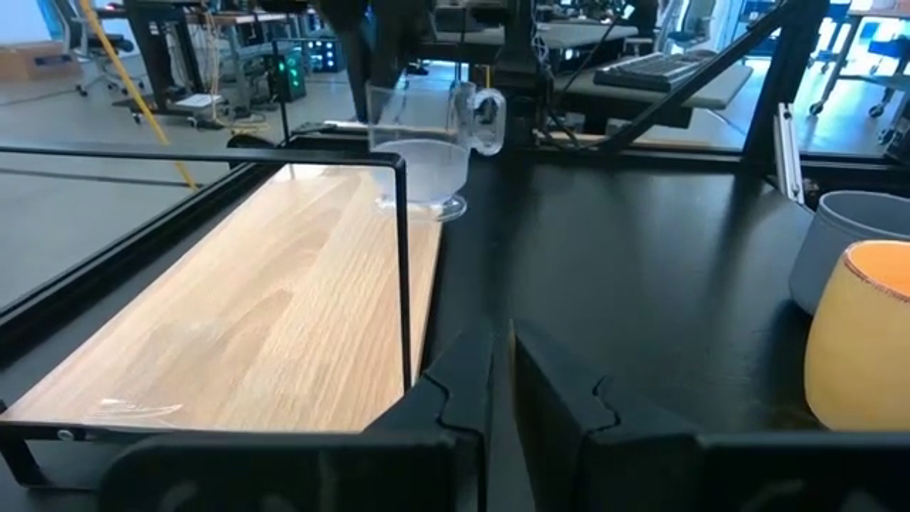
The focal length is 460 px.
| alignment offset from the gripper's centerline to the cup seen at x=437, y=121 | 2.5 cm left and 3.7 cm up |
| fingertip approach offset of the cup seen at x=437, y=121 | 22.8 cm |
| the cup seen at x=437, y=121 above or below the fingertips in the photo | above |
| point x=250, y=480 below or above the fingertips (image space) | below |
